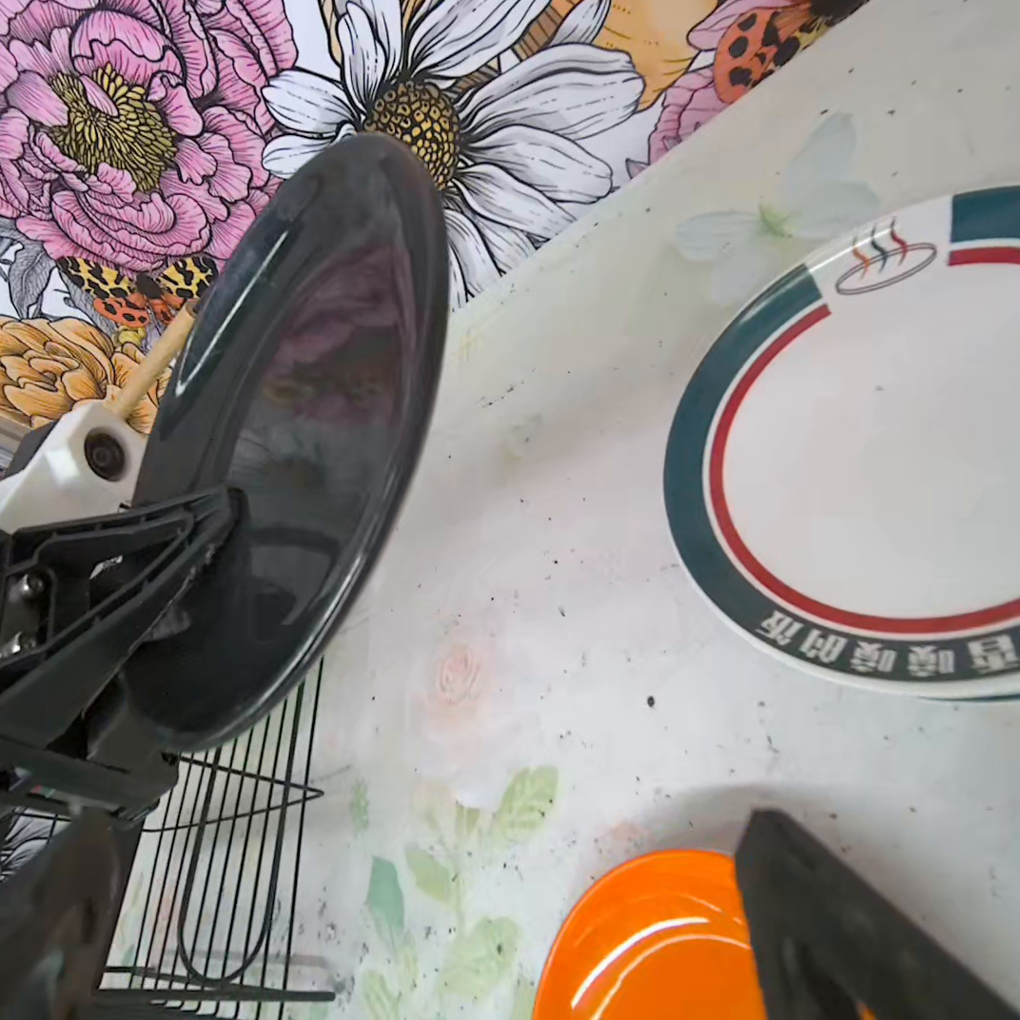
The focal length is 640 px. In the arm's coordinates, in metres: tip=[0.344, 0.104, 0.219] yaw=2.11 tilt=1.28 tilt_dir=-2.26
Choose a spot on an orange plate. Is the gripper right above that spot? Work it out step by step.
Orange plate: pixel (651, 951)
Going straight down, the gripper lands at: (903, 935)
Offset right in the picture ≈ -0.081 m
Offset up in the picture ≈ -0.001 m
Picture right, in the arm's axes = (cos(yaw), sin(yaw)) = (cos(2.11), sin(2.11)) = (-0.513, 0.858)
Picture up, in the arm's axes = (-sin(yaw), cos(yaw)) = (-0.858, -0.513)
Move = offset right · picture right + offset up · picture up = -0.081 · (-0.513, 0.858) + (-0.001) · (-0.858, -0.513) = (0.042, -0.069) m
Goal = tip + move = (0.344, 0.104) + (0.042, -0.069) = (0.386, 0.035) m
Length of the move = √(0.042² + (-0.069)²) = 0.081 m
Lined up (within 0.02 m)? 0.081 ≥ 0.02, so no
